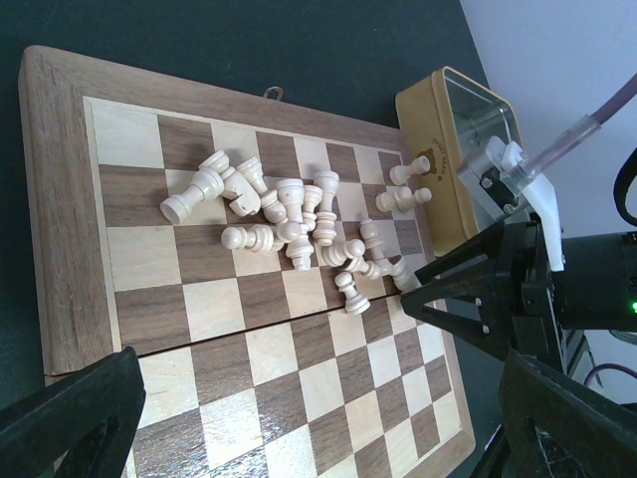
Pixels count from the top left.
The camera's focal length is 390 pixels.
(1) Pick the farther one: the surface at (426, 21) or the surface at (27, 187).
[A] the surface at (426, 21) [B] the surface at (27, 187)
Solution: A
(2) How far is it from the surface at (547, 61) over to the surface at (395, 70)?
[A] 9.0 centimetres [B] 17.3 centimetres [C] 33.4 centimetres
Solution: C
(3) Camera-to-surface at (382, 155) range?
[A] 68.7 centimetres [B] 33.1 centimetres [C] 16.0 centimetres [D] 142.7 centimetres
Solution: B
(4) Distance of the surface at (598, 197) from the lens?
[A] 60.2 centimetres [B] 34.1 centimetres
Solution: A
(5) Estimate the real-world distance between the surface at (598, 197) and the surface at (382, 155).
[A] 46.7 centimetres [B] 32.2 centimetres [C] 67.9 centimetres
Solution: A
